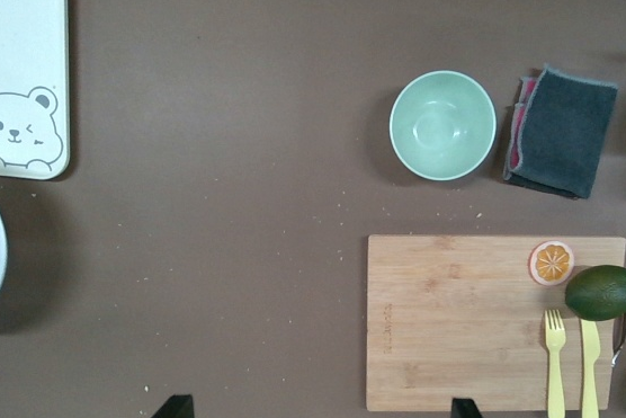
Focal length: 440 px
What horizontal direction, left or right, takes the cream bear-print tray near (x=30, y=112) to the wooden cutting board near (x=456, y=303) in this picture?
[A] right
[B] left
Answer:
[A] right
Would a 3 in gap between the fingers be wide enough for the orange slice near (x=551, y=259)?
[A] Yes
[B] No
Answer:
[A] Yes
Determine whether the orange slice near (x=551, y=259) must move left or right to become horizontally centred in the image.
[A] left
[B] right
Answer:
[A] left
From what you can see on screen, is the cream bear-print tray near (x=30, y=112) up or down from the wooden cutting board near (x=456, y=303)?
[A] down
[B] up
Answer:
[B] up
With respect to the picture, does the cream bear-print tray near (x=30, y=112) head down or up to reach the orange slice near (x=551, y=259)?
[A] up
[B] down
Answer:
[B] down
